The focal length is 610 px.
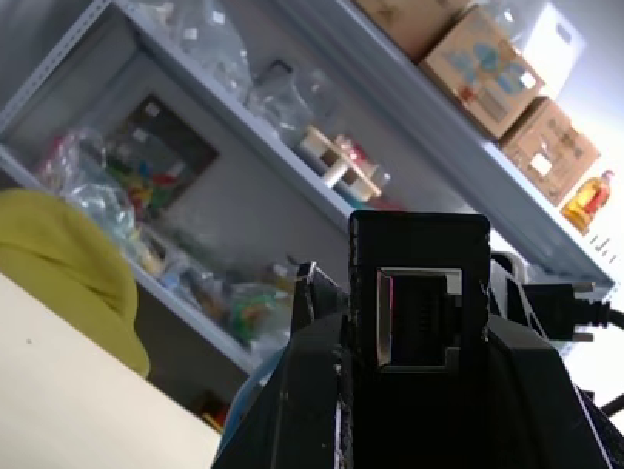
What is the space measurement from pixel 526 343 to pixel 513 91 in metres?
1.497

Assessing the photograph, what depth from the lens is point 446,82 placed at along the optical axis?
144.6 centimetres

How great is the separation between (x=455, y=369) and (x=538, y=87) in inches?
60.16

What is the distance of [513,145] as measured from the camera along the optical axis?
4.907ft

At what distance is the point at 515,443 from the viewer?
0.220ft

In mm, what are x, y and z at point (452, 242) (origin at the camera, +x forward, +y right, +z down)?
(91, 21, 1)

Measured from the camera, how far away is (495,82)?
1456 millimetres

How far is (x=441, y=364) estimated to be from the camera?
86mm

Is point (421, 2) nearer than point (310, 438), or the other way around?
point (310, 438)

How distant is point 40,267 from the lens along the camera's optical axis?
100.2 centimetres

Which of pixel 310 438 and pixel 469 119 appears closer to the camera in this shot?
pixel 310 438

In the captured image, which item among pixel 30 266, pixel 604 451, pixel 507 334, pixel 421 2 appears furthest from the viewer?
pixel 421 2

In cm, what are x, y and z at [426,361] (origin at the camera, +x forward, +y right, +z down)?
(8.6, 1.6, 1.8)

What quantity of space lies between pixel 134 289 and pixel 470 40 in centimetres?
94.8

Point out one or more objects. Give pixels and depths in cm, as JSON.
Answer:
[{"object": "box", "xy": [418, 421], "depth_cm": 8.5}]

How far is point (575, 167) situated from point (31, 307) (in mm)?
1337

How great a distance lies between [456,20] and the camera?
1.468m

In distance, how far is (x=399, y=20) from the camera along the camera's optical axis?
1450 millimetres
